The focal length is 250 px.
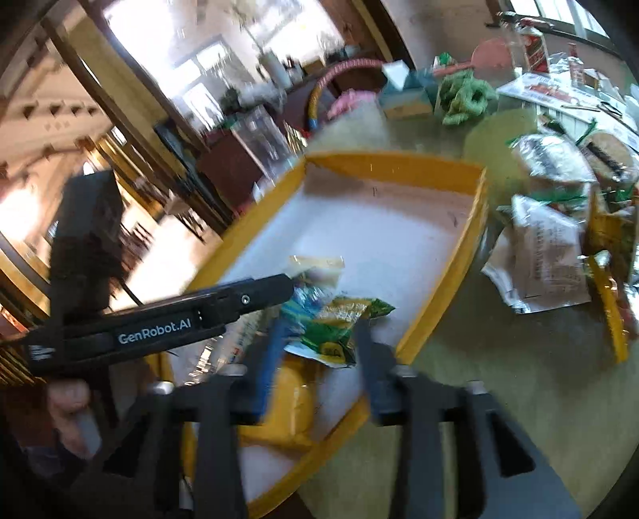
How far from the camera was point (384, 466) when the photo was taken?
0.122 metres

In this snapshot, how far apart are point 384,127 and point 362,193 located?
0.190 meters

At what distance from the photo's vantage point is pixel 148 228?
3.793 meters

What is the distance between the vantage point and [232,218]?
4.209 feet

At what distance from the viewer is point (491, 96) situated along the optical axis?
0.802ft

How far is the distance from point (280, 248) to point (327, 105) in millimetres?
1197

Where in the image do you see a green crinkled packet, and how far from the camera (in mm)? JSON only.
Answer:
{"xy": [340, 327], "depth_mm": 138}

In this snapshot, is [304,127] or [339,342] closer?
[339,342]

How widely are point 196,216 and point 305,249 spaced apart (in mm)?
2651

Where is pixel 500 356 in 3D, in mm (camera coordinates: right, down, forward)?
(130, 66, 129)

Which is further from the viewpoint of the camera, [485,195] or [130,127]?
[130,127]

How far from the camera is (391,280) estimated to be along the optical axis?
0.178 metres

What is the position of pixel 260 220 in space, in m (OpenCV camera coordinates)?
(-0.068, -0.051, 0.283)

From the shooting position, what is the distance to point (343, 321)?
0.141 metres

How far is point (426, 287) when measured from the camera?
0.160 m

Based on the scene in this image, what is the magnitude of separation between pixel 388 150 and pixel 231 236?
23.6 cm

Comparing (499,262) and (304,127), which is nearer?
(499,262)

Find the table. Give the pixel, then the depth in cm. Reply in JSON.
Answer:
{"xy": [499, 379], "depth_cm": 12.1}

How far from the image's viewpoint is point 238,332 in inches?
7.59
